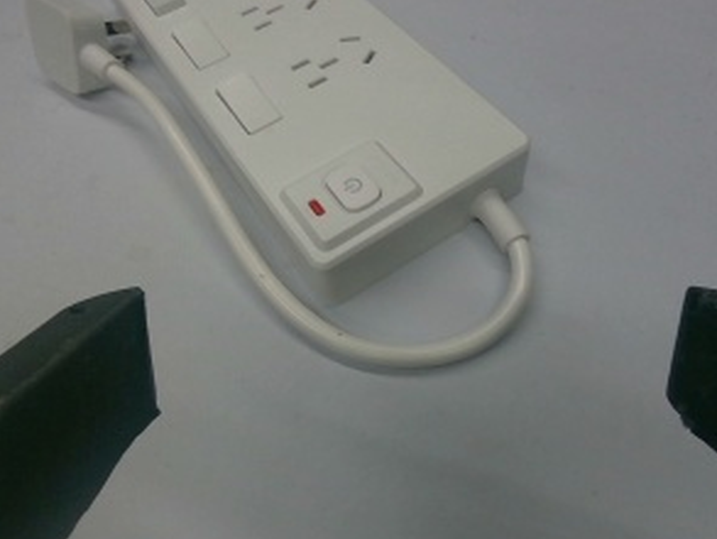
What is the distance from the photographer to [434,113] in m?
0.19

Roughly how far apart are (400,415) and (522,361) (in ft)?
0.14

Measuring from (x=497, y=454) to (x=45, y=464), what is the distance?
120 mm

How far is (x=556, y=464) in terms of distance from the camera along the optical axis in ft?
0.49

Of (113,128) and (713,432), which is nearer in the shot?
(713,432)

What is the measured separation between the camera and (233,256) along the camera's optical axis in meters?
0.19

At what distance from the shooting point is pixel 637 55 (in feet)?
0.75

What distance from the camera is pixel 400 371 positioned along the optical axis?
0.17 metres

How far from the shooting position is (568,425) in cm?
15.4

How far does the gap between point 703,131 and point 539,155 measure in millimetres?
65

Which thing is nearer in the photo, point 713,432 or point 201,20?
point 713,432

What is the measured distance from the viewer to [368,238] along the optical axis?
0.16 metres

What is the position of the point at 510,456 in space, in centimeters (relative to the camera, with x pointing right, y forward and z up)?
(4.3, 15.1, -5.3)

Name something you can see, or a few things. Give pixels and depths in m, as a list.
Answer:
- white plug (69, 42): 0.221 m
- power button (351, 192): 0.170 m

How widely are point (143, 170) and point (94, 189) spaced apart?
0.068 ft

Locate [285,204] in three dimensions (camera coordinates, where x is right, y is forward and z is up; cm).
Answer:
(-2.4, 17.3, 2.1)

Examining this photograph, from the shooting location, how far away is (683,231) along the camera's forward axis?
0.18m
